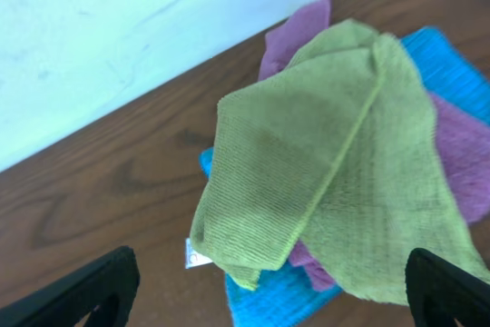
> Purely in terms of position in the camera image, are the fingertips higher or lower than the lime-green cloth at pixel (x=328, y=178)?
The fingertips are lower in the camera image.
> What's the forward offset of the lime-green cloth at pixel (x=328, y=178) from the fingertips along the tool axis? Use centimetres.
Close to 8.6 centimetres.
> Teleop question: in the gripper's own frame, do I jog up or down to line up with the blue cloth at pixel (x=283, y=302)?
It's down in the gripper's frame.
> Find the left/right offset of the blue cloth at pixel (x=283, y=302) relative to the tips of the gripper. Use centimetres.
Maybe 1.1 centimetres to the right.
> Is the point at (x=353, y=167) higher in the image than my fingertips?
Yes.
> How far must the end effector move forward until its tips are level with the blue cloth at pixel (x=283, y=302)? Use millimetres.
76 millimetres along the approach axis.
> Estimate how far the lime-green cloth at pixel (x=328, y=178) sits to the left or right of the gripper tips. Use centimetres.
From here, 3.6 centimetres to the right.
